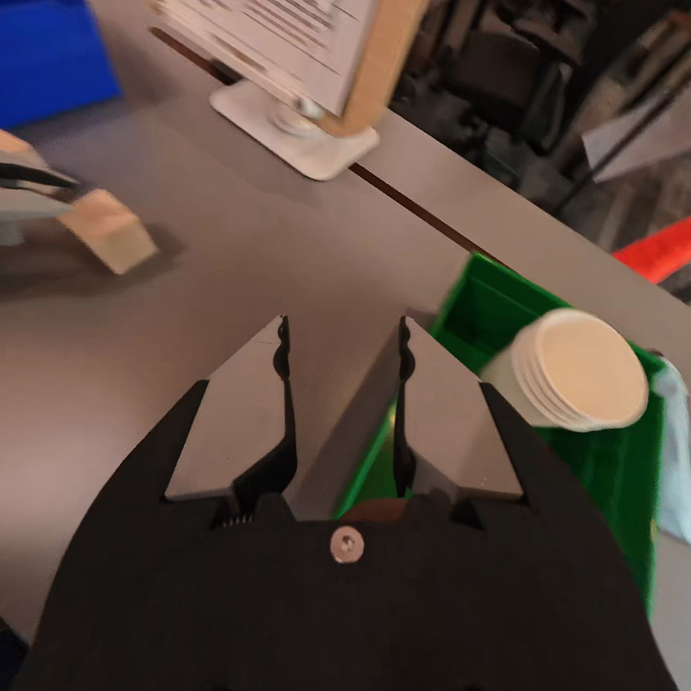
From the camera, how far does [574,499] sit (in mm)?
61

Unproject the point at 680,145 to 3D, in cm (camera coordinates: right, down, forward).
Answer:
(168.0, -100.3, 145.5)

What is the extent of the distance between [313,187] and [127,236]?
244 mm

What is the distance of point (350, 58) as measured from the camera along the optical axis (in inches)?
10.91

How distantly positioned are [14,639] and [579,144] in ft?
10.168

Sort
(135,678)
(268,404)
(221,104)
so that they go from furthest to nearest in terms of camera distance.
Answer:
1. (221,104)
2. (268,404)
3. (135,678)

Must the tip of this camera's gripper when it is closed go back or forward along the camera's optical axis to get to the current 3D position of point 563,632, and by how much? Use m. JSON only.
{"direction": "back", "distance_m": 0.112}

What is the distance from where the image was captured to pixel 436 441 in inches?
2.85

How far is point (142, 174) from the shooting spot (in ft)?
1.236

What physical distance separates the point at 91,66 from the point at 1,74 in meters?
0.094

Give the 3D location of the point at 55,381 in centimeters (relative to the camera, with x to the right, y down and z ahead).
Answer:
(-27.5, 3.4, 27.5)

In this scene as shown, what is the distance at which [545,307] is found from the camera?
0.294m

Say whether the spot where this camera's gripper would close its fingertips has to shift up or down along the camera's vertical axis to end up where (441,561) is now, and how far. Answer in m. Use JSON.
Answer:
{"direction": "down", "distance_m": 0.050}

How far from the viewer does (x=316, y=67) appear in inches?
11.47

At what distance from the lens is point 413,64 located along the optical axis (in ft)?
6.578

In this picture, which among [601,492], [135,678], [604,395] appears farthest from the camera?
[601,492]

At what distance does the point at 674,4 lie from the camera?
80.5cm

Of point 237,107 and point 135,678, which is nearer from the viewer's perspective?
point 135,678

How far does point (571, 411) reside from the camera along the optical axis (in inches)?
8.14

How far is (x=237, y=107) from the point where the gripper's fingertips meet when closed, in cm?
48.8

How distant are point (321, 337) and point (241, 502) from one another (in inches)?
10.93

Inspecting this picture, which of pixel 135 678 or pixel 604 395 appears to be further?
pixel 604 395

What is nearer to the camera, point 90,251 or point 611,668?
point 611,668

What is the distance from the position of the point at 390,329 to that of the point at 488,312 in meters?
0.112

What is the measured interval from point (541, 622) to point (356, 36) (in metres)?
0.395

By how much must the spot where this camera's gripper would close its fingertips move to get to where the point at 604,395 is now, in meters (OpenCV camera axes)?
(0.192, 0.052, 0.062)

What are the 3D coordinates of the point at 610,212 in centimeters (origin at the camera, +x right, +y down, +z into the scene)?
(163.1, -81.6, 178.4)
